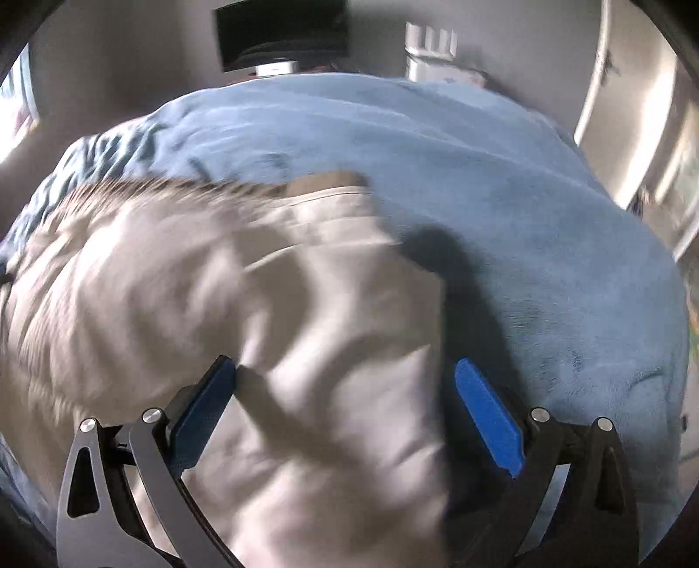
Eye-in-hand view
further back: the point at [200, 295] or the point at [318, 412]: point at [200, 295]
lens-to-point at [571, 300] distance (inches): 6
depth to the point at [214, 336] (inches): 4
the point at [499, 182] vs the point at [133, 404] closest: point at [133, 404]
point-to-point distance the point at [271, 472]–the point at [200, 295] (inches): 4
